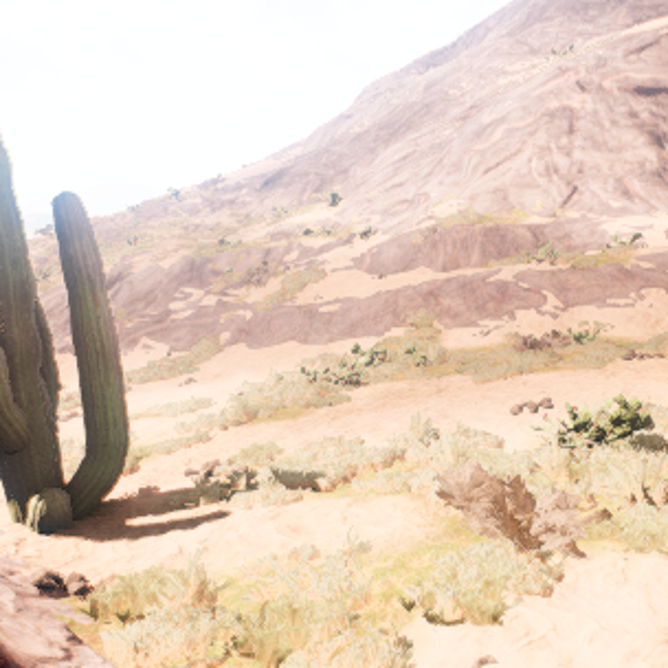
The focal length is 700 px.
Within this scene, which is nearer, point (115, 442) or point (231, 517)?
point (231, 517)

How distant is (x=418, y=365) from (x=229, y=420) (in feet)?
16.3

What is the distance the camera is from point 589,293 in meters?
16.3

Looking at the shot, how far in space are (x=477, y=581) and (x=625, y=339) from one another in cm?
1113

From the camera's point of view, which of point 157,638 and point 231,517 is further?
point 231,517

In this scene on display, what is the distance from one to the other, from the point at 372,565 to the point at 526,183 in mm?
20742

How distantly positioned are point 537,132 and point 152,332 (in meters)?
14.9

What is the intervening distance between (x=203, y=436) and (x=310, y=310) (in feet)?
33.3

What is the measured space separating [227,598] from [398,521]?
1.42 meters

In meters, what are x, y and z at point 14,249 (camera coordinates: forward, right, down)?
(6.74, -2.75, -0.73)

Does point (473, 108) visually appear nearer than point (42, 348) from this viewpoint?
No

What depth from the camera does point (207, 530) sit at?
5.94m

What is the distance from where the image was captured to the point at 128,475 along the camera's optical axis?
8976mm

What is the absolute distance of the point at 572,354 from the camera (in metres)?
13.2

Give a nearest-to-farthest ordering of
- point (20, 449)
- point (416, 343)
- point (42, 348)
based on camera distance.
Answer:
point (20, 449) → point (42, 348) → point (416, 343)

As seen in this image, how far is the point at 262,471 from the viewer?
24.4 ft

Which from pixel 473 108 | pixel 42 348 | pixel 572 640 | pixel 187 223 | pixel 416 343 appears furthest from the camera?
pixel 187 223

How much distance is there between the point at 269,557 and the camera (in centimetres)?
474

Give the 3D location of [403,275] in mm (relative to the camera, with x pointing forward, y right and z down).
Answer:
(20836, 2135, -1694)

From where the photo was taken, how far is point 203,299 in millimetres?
25003

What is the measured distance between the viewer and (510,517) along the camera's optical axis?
13.4 feet

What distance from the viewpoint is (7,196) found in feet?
22.3

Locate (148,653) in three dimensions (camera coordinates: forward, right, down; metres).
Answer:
(3.73, -0.93, 1.65)
